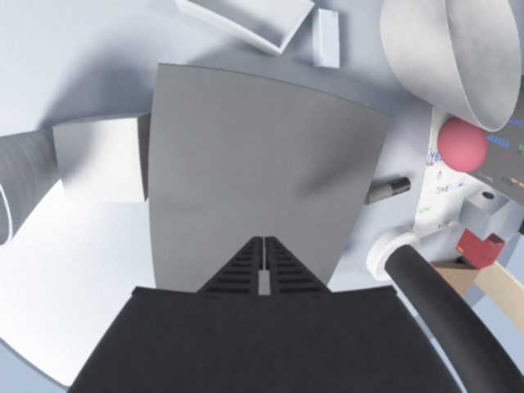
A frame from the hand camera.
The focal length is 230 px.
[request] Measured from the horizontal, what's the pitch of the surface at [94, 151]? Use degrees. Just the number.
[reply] 0
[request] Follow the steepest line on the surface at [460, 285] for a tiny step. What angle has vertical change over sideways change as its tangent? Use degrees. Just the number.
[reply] 14
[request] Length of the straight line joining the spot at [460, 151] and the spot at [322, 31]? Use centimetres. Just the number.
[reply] 19.3
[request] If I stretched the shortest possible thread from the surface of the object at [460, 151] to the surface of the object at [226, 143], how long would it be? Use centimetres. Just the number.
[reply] 11.4
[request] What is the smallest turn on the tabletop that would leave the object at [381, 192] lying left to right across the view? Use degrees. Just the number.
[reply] 12
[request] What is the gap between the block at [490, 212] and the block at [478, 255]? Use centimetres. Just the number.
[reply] 2.7
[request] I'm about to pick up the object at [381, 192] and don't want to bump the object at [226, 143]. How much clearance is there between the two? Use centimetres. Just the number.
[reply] 3.3
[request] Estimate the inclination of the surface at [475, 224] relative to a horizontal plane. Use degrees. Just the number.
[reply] 90
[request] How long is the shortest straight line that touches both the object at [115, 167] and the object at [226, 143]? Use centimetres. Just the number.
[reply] 0.6
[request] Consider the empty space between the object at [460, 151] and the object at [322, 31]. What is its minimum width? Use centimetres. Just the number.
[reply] 15.4
